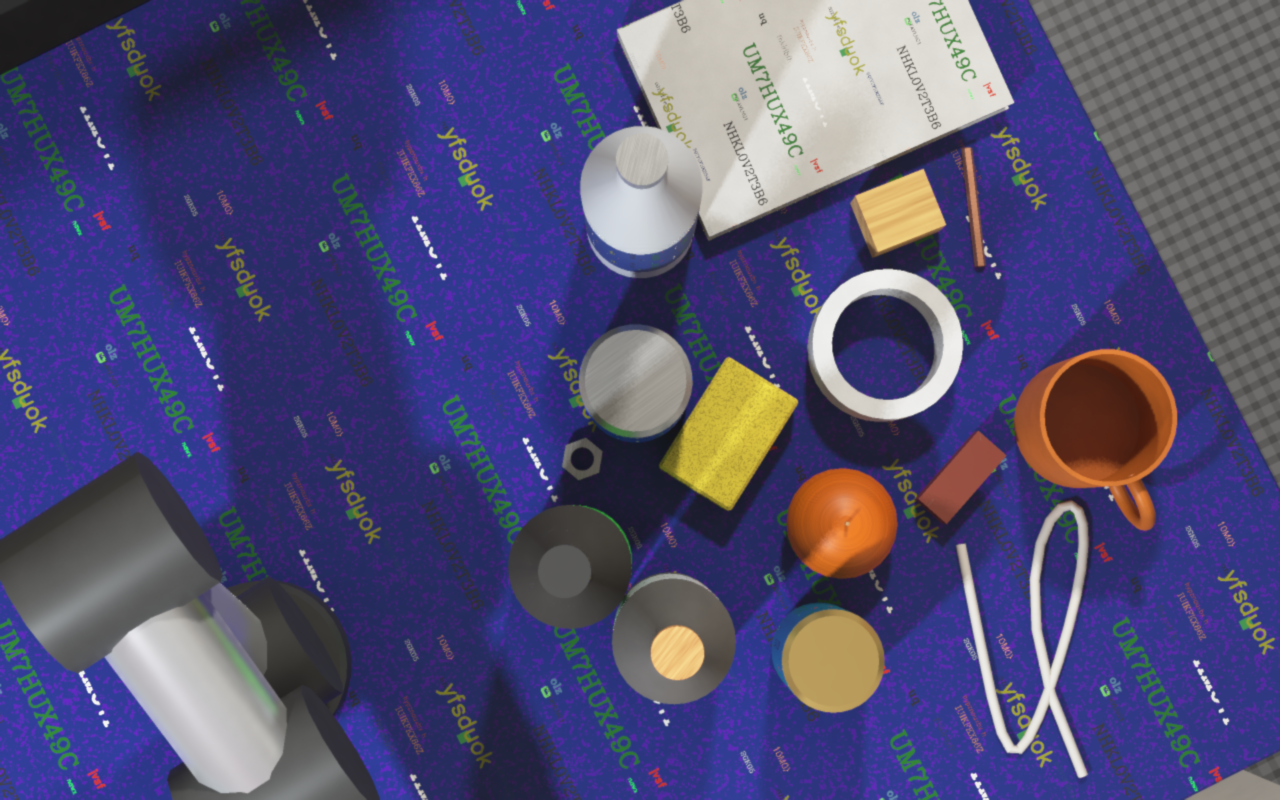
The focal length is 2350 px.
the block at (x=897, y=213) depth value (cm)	160
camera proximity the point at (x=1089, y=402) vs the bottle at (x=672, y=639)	bottle at (x=672, y=639)
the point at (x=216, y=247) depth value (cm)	164
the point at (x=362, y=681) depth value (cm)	162
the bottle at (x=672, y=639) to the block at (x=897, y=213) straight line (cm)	41
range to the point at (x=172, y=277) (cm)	164
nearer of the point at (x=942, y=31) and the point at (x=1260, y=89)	point at (x=942, y=31)
